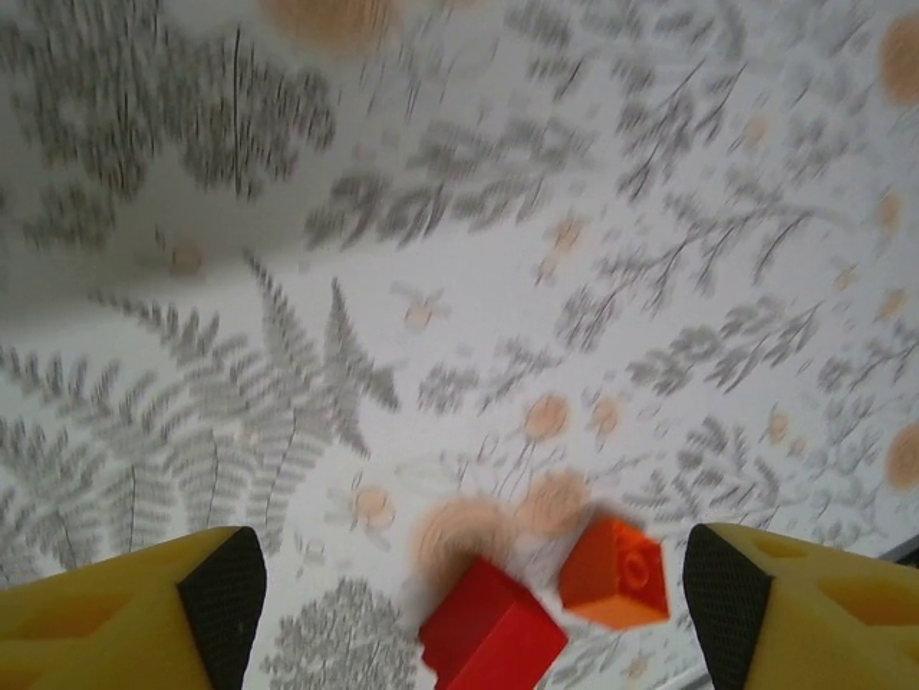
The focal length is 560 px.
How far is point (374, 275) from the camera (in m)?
0.184
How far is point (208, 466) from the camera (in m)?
0.176
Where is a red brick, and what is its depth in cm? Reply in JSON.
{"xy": [488, 633], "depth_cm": 18.7}
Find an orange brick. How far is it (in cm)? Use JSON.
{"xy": [616, 574], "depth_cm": 21.0}
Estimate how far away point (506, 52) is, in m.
0.187
